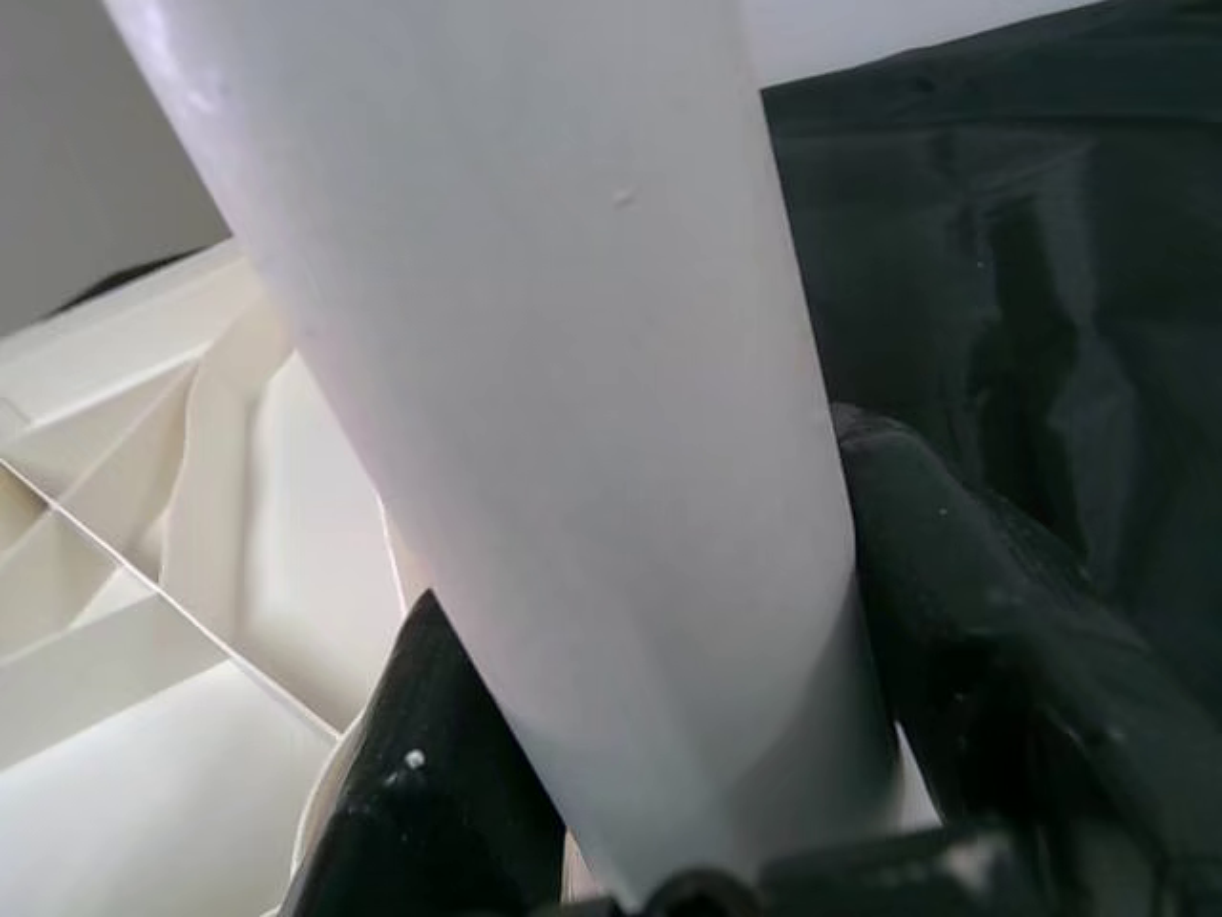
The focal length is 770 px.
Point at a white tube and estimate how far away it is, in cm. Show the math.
Position in the image: (506, 211)
Endpoints: (375, 480), (790, 247)
Size in the image = √((790 - 375)² + (480 - 247)²) = 476 px
Actual size ≈ 3.6 cm
Distance from the camera = focal length × actual size / size in the image = 770 × 3.6 / 476 = 5.8 cm
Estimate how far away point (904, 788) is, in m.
0.07
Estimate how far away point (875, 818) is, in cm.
7.0
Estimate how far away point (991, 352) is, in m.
0.23
